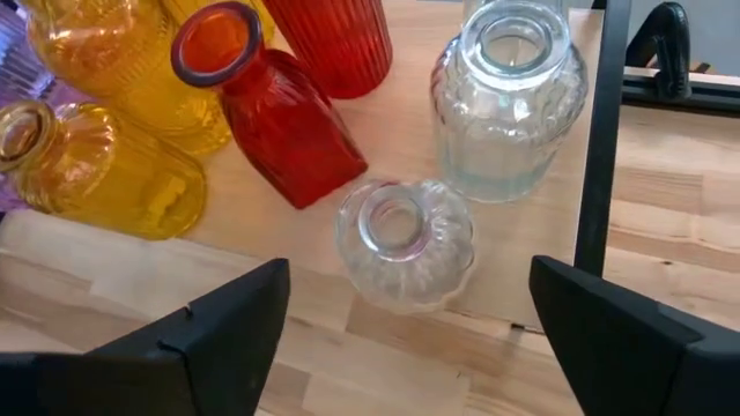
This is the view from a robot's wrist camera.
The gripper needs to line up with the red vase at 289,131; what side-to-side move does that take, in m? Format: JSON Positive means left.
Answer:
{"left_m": 0.051}
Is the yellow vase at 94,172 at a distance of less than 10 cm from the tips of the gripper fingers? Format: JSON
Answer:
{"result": false}
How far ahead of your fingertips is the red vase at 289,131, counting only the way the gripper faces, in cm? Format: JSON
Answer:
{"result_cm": 7.8}
